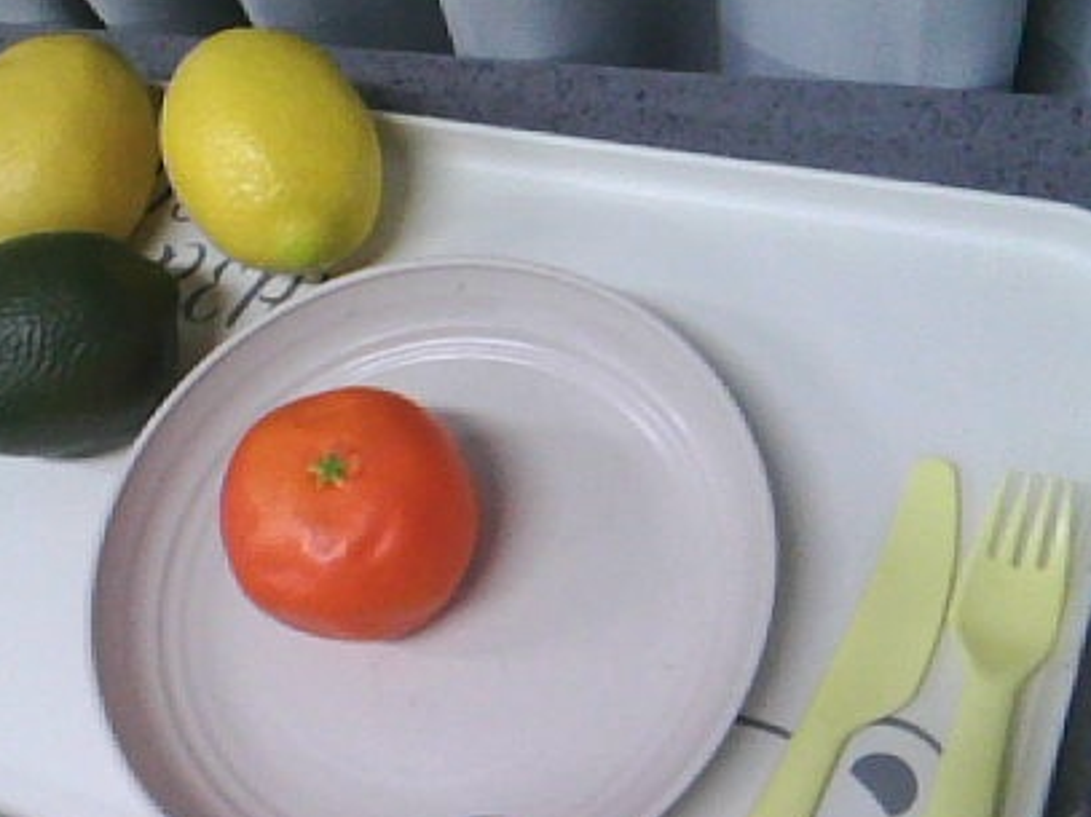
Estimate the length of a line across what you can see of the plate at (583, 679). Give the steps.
True span: about 19.4 cm
Opposite edges: (91, 607), (772, 547)
Span in pixels = sqrt((772 - 91)^2 + (607 - 547)^2) = 684 px
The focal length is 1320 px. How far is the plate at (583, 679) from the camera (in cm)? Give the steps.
Distance from the camera = focal length * true span / span in pixels = 1320 * 19.4 / 684 = 37.4 cm
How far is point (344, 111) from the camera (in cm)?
39.2
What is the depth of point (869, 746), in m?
0.335
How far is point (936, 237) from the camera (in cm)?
37.9
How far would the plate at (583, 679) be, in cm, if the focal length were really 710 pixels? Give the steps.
Distance from the camera = focal length * true span / span in pixels = 710 * 19.4 / 684 = 20.1 cm
